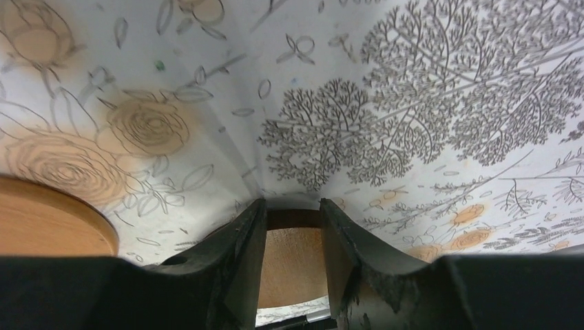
Along the camera's viewing axis, the spot at pixel column 492, row 44 is 10.3 cm out.
The spot at pixel column 389, row 118 has a depth from the camera of 12.1 cm.
Straight-line distance, the spot at pixel column 370, row 247 to the spot at pixel column 389, row 118: 5.8 cm.
